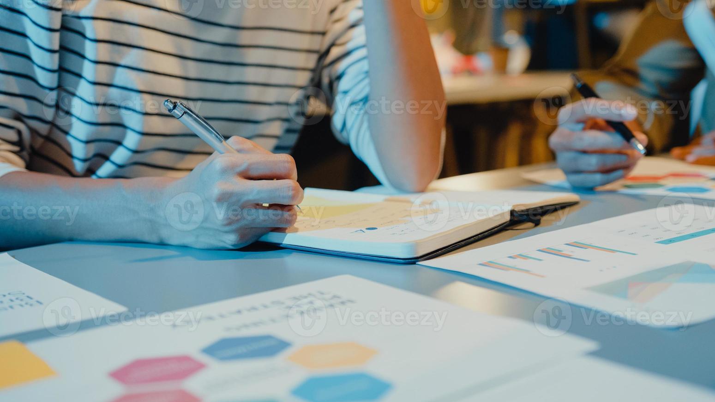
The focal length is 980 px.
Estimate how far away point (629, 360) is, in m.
0.527
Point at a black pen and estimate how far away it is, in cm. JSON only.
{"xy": [613, 124], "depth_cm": 95.4}
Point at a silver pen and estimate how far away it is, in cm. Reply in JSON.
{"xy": [201, 128], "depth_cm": 74.1}
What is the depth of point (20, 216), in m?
0.796
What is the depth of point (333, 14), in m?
1.103
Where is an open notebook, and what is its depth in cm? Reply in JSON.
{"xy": [409, 220], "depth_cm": 76.1}
